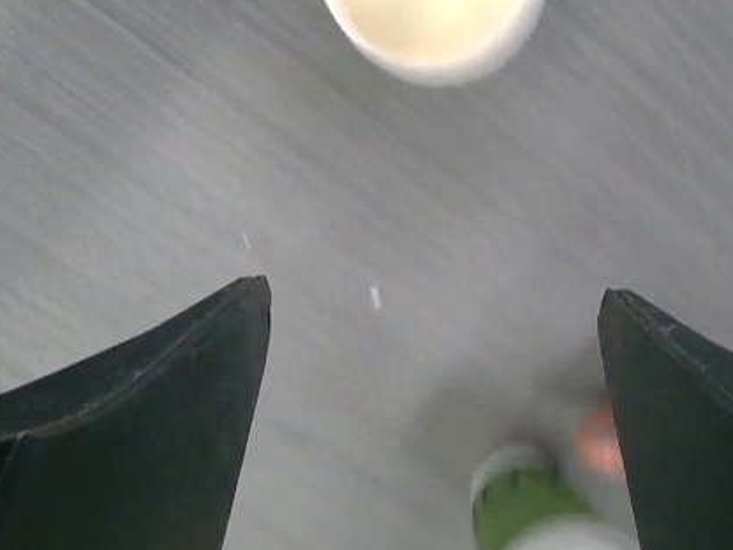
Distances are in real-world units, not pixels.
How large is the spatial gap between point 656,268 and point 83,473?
394mm

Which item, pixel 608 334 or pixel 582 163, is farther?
pixel 582 163

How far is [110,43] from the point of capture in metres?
0.364

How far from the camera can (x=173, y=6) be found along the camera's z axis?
0.361 meters

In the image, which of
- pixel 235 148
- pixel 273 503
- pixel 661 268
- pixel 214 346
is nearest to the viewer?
pixel 214 346

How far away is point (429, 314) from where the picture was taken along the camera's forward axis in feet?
1.354

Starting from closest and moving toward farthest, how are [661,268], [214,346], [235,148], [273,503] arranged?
[214,346], [235,148], [661,268], [273,503]

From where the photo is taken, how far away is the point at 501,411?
432mm

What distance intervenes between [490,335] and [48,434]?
0.362m

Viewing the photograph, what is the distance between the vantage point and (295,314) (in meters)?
0.409

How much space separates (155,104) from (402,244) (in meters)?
0.153

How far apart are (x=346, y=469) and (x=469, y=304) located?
128 mm

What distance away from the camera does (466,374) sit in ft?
1.392

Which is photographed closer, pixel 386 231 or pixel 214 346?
pixel 214 346

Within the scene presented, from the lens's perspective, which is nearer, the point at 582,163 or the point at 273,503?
the point at 582,163

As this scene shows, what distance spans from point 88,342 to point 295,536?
0.171m

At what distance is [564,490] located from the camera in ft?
1.304

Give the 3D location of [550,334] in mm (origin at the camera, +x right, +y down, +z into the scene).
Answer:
(114, 36, 420)

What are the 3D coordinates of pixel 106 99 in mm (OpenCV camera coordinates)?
(-136, -93, 372)

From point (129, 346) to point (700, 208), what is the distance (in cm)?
38.3

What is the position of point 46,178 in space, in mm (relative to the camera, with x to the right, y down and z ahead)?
(-168, -52, 382)

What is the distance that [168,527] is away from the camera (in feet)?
0.339

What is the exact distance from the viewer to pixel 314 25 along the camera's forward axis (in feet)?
1.200
